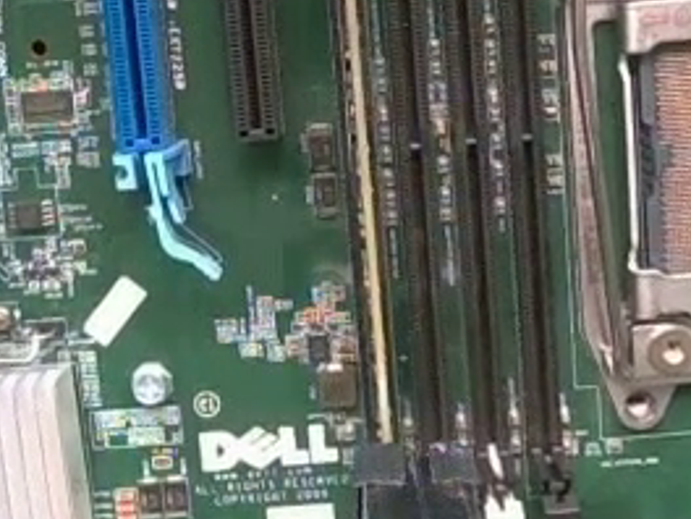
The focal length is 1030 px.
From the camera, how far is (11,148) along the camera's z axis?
0.193 meters

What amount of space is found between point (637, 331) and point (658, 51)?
0.170ft

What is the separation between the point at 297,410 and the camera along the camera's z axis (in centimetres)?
20.4

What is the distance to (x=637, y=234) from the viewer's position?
0.192 metres

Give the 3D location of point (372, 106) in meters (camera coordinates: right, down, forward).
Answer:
(0.005, -0.028, 0.188)

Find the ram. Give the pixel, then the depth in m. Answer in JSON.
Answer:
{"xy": [352, 69], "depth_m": 0.175}

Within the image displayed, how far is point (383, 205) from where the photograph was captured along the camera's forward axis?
19.2cm

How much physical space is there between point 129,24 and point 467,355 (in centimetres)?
8.7

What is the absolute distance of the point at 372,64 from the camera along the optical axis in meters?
0.187

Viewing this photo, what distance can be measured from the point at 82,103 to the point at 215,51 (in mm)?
27

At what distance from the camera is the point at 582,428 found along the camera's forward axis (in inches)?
8.03

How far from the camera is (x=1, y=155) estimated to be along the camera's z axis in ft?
0.635

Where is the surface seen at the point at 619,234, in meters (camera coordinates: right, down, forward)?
(0.051, -0.005, 0.193)

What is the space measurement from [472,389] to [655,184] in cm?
5.1

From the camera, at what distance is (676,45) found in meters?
0.184
